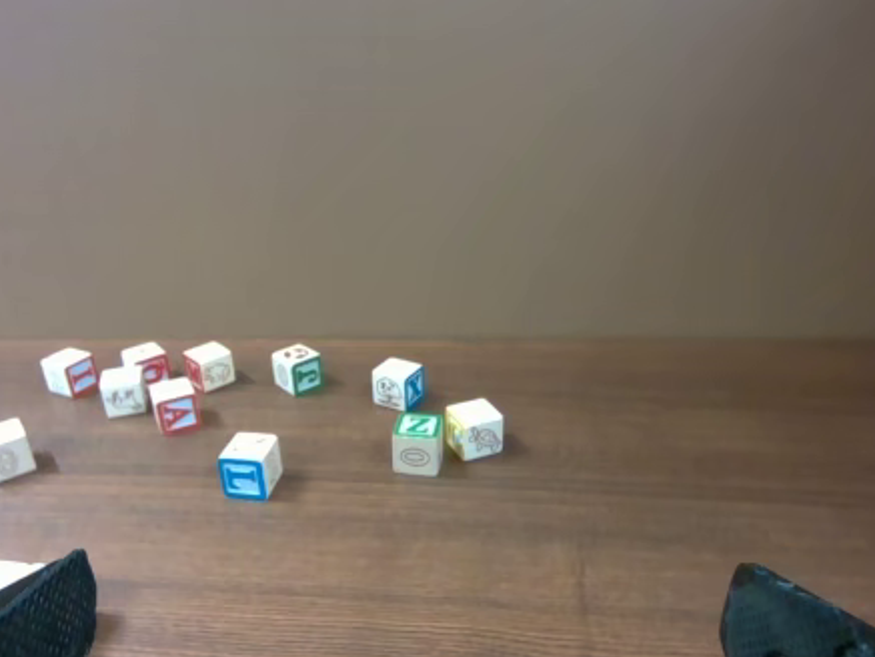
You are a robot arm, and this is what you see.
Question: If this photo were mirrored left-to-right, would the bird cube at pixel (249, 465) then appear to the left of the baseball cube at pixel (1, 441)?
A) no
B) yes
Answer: B

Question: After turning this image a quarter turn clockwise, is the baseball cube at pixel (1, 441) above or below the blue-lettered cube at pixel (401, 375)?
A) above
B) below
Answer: A

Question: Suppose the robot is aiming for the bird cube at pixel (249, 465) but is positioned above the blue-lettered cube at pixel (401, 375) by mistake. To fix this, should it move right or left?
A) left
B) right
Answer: A

